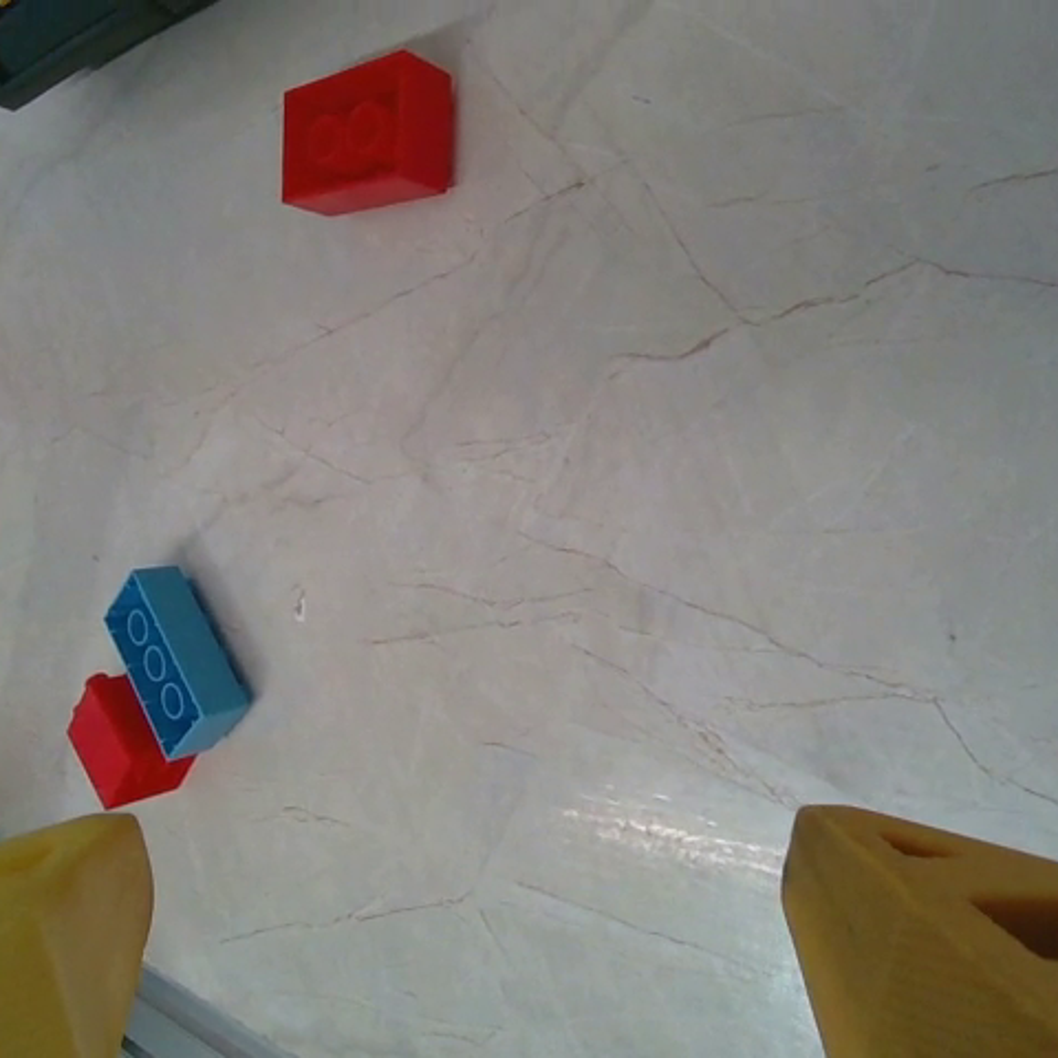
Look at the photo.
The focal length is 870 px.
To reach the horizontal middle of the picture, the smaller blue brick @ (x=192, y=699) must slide right.
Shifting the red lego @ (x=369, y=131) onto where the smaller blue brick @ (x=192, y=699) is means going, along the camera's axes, 69 millimeters to the left, 166 millimeters down and 74 millimeters forward.
